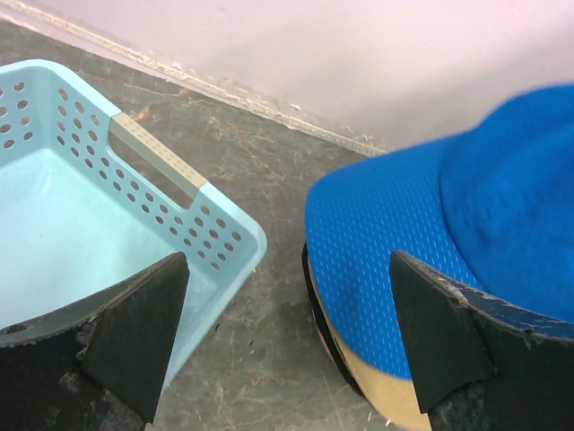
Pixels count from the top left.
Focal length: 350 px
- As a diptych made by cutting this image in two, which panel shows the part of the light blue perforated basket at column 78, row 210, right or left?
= left
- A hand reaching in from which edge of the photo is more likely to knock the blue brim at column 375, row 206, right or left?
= right
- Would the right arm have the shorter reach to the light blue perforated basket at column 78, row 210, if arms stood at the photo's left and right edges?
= no
